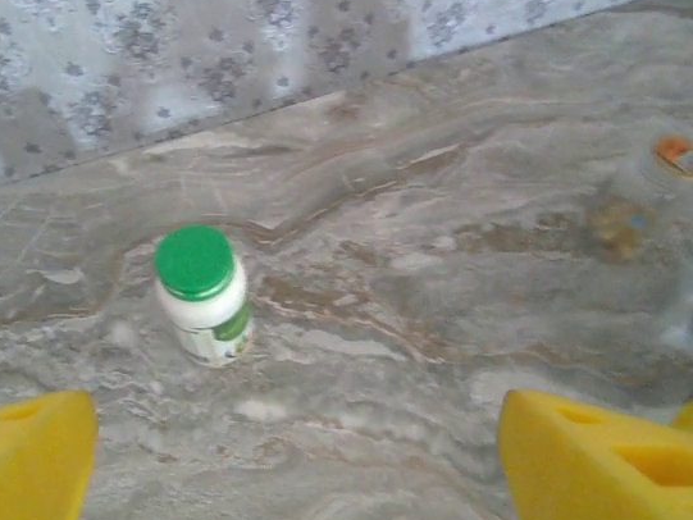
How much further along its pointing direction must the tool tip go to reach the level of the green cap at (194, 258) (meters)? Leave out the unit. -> 0.159
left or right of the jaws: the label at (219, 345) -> left
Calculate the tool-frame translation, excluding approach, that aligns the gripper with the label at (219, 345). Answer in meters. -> left by 0.045, down by 0.118
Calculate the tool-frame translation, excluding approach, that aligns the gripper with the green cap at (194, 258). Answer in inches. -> left by 2.1, down by 2.1
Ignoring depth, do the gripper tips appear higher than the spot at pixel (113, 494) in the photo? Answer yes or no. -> Yes.
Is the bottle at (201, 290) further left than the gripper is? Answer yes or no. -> Yes.
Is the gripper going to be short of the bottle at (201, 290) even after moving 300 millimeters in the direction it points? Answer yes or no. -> No.
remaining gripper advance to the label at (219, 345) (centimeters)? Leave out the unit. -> 17.1
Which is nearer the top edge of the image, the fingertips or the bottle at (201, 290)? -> The bottle at (201, 290).
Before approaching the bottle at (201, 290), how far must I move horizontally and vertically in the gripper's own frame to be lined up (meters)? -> left by 0.047, down by 0.065
